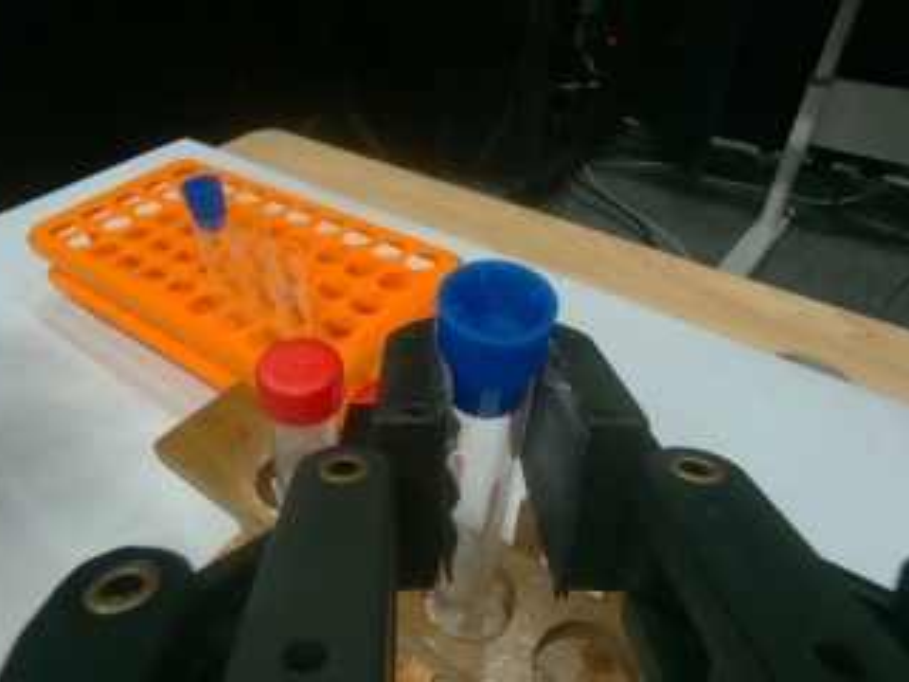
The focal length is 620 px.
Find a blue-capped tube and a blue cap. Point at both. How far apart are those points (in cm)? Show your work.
Blue-capped tube: pixel (487, 345), depth ≈ 6.8 cm
Blue cap: pixel (495, 296), depth ≈ 7.5 cm
Gap in the image plane ≈ 0.6 cm
Depth gap = 7.5 - 6.8 = 0.7 cm
Distance = √(gap in the image plane² + depth gap²) = √(0.6² + 0.7²) = 0.9 cm
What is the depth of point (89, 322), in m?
0.376
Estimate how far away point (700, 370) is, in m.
0.328
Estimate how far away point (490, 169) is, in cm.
164.2
